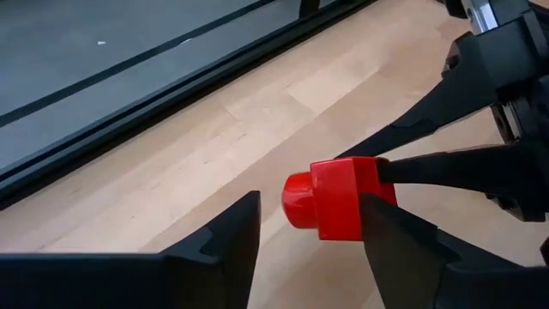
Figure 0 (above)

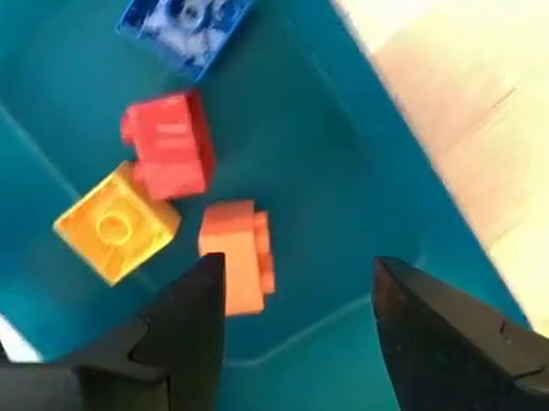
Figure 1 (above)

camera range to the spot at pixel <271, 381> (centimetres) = 21.3
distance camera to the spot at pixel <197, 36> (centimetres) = 15.6
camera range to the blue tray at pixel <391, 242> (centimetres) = 20.9
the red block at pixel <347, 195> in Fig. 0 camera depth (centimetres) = 11.1
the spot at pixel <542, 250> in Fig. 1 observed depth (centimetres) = 21.7
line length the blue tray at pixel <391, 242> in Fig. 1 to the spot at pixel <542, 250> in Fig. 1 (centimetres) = 6.7
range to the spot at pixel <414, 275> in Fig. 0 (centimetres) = 6.8
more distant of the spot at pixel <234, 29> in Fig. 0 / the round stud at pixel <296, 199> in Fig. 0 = spot at pixel <234, 29> in Fig. 0
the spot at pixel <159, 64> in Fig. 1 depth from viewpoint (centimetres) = 17.8
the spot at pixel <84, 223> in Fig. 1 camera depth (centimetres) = 17.3
